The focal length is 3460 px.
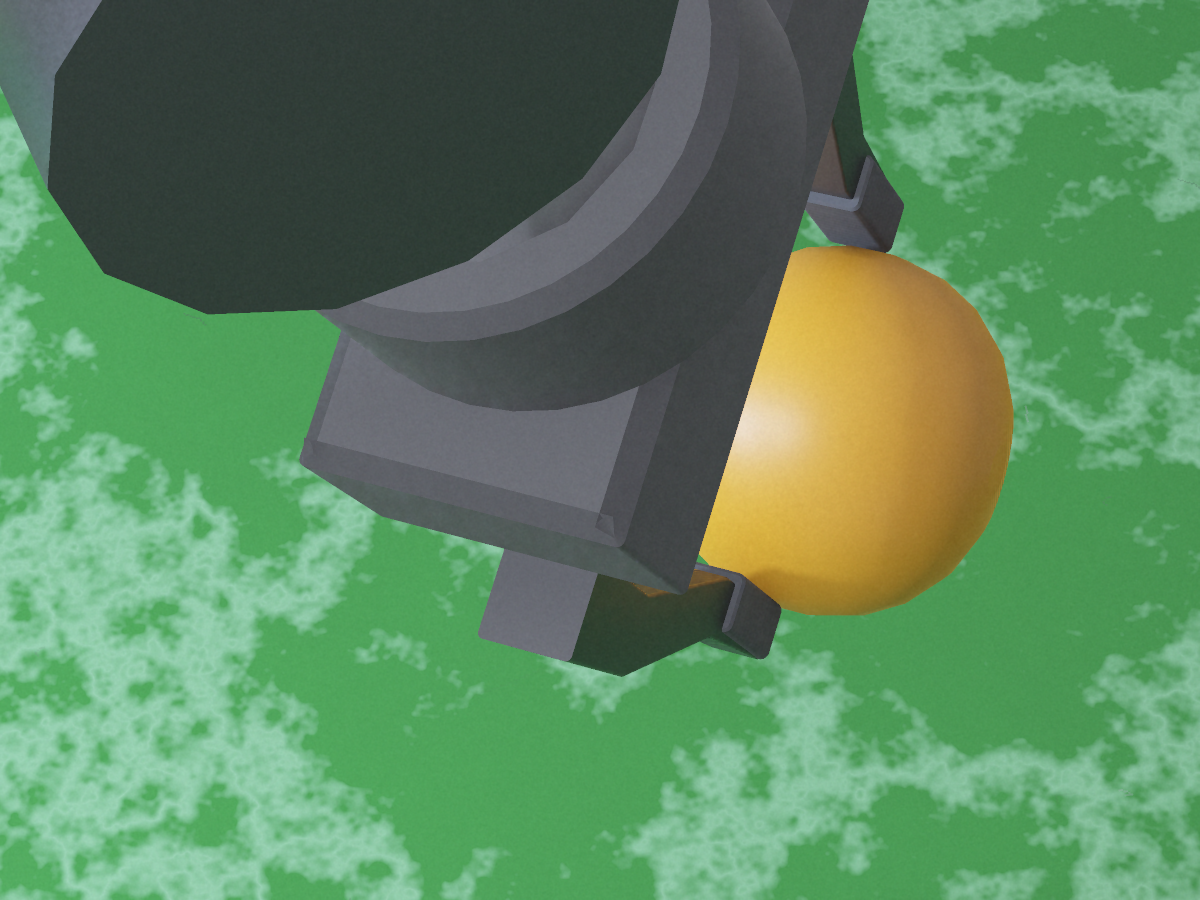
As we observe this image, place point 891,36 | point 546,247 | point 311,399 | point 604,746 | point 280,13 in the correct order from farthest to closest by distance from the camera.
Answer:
point 891,36 > point 311,399 > point 604,746 > point 546,247 > point 280,13

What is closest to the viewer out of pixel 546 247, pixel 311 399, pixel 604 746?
pixel 546 247

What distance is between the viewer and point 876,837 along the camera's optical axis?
0.769m

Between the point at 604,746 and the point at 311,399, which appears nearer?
the point at 604,746

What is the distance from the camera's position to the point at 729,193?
444mm

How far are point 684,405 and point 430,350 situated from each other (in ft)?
0.158

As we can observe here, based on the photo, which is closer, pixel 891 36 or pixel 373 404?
pixel 373 404

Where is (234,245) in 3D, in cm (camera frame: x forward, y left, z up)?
(37.2, 3.9, 2.2)

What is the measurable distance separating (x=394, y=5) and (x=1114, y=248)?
0.534 meters

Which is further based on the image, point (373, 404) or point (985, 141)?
point (985, 141)

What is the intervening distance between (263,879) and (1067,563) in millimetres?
202

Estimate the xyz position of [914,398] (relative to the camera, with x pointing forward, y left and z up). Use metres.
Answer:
(0.585, -0.053, 0.009)

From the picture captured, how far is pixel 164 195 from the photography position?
36.1 cm

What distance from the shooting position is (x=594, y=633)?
1.704 ft

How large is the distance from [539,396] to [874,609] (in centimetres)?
15.9

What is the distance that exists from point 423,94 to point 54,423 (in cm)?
49.3

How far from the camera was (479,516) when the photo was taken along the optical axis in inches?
18.99

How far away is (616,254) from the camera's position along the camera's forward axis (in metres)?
0.434

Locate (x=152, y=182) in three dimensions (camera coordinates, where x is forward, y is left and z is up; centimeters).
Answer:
(35.9, 4.6, 2.8)

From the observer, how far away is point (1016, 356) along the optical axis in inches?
33.38

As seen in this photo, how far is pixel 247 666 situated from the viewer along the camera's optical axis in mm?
801

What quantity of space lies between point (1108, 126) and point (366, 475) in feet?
1.469

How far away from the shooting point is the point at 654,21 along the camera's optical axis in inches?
14.69
